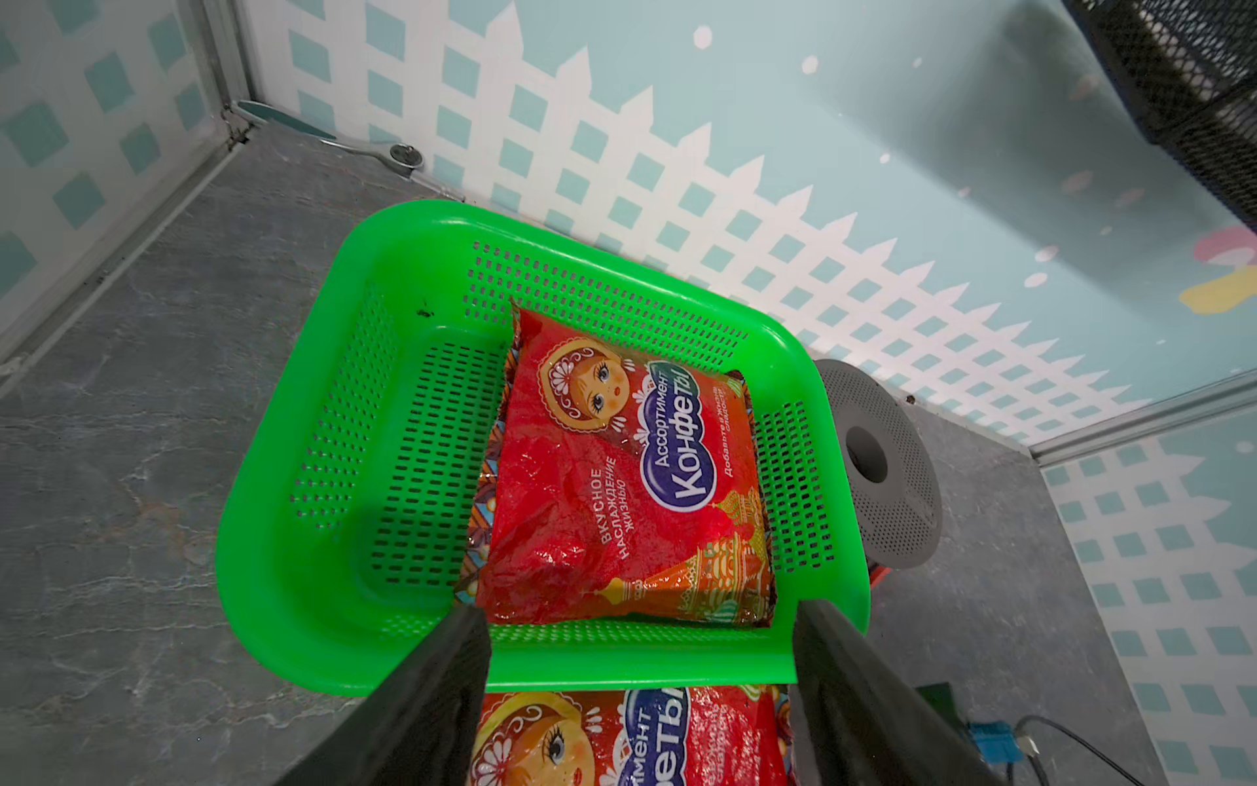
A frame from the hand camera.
* **depth at the grey spool:** 43cm
* **the red candy bag located at (617, 514) - width:** 22cm
* **3D distance between the grey spool located at (892, 476) and the green basket located at (342, 536):** 46cm
